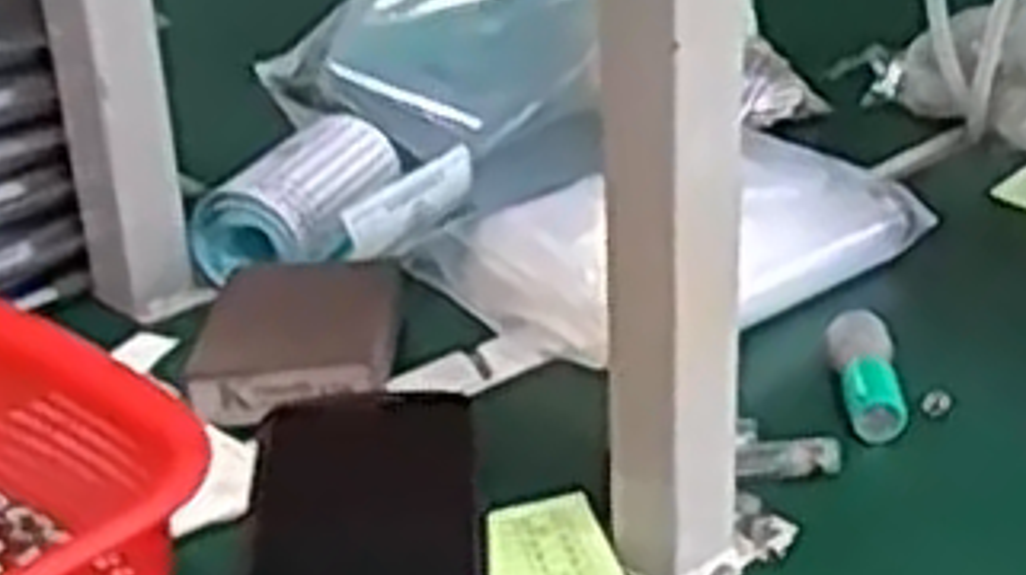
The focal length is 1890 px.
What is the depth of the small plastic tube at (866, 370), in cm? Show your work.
Opposite edges: (850, 310), (884, 446)
Real size ≈ 5.4 cm
Apparent size = √((884 − 850)² + (446 − 310)²) = 140 px
Distance from the camera = focal length × real size ÷ apparent size = 1890 × 5.4 ÷ 140 = 72.9 cm
